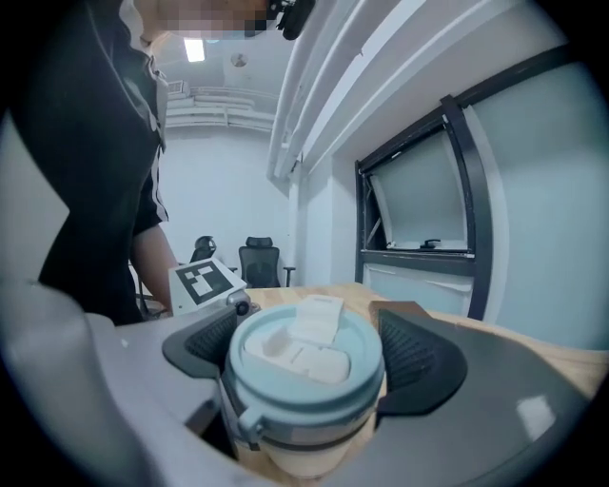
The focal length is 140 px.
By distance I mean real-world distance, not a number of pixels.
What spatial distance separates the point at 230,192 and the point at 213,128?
1.245 metres

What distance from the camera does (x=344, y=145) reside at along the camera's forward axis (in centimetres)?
103.6

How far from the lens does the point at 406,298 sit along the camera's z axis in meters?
0.841

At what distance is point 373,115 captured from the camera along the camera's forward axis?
68.8 cm

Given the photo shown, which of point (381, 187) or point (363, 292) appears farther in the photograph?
point (381, 187)

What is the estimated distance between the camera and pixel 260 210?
81.29 inches

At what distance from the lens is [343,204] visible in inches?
48.64

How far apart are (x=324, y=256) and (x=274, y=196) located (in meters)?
1.356

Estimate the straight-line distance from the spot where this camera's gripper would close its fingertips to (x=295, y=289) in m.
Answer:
0.658

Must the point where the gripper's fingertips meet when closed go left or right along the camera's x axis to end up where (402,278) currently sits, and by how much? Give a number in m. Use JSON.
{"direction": "right", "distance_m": 0.690}

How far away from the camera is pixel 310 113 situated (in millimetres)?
901

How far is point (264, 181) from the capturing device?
208.9cm

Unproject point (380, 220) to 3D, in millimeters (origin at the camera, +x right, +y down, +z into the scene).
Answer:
(714, -210, 1289)

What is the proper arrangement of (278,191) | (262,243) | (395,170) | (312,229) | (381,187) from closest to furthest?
1. (395,170)
2. (381,187)
3. (312,229)
4. (262,243)
5. (278,191)

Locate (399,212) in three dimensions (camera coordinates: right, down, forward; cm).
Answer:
(81.2, -25.7, 111.4)

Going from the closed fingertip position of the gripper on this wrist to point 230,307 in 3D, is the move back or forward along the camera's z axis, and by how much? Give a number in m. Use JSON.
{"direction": "back", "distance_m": 0.031}

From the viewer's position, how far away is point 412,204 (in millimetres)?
972

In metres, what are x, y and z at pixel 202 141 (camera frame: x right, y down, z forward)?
(-1.683, -1.629, 1.725)

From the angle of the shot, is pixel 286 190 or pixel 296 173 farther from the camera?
pixel 286 190

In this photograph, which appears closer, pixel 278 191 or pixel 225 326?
pixel 225 326

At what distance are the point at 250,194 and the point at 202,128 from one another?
152.1 cm

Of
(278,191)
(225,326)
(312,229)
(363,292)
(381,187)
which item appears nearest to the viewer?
(225,326)

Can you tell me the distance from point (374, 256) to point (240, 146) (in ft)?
8.091

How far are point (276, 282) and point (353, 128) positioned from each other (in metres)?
1.850

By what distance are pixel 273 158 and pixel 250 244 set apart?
1.141 metres

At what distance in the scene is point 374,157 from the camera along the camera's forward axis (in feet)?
3.497

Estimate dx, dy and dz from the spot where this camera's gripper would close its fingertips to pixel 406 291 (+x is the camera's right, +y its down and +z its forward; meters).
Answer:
(0.704, 0.292, 0.741)
